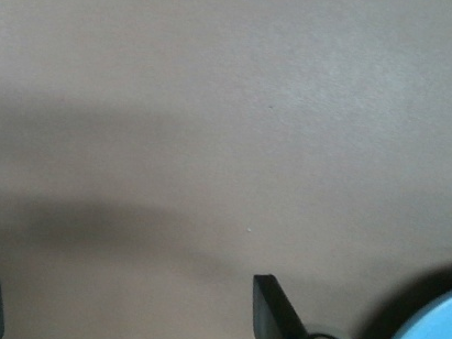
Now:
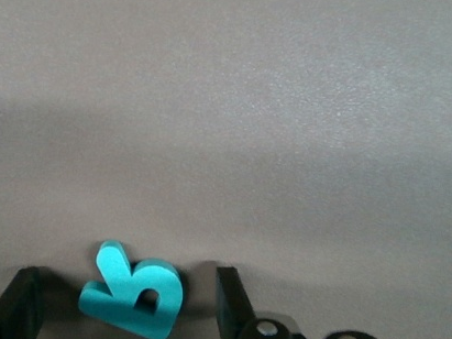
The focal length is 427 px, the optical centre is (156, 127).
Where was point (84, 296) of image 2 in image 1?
out of view
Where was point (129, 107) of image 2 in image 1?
out of view
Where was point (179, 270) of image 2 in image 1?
out of view
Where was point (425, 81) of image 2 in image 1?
out of view
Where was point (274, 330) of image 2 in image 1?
on the gripper
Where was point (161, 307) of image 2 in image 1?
out of view
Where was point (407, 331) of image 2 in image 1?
out of view
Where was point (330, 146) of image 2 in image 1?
out of view
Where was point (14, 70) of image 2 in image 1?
out of view
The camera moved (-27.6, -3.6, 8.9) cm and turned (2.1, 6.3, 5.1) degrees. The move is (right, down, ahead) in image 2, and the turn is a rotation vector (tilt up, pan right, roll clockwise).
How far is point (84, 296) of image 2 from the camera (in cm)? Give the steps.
Match in image 1: out of view, so can't triangulate
Depth ≈ 14.8 cm
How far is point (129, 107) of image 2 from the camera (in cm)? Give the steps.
Match in image 1: out of view, so can't triangulate
Depth ≈ 15.5 cm
